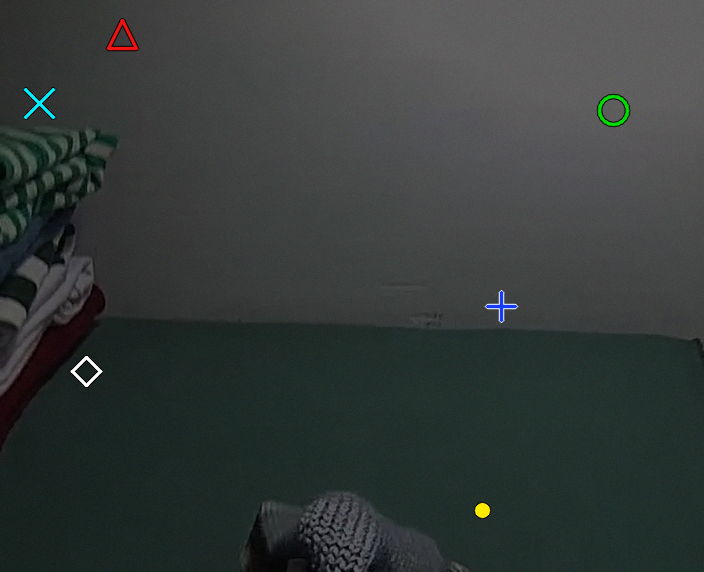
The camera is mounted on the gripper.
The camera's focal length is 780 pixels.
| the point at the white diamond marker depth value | 57.9cm |
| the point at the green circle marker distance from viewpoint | 57.3cm |
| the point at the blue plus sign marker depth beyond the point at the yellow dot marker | 21.5cm |
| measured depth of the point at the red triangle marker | 59.1cm |
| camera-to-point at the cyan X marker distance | 61.6cm |
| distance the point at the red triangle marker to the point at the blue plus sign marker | 38.0cm |
